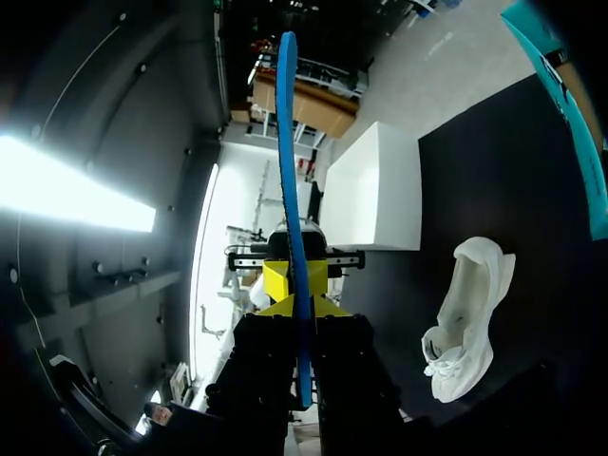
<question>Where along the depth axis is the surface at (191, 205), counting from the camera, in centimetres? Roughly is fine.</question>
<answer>445 cm or so.</answer>
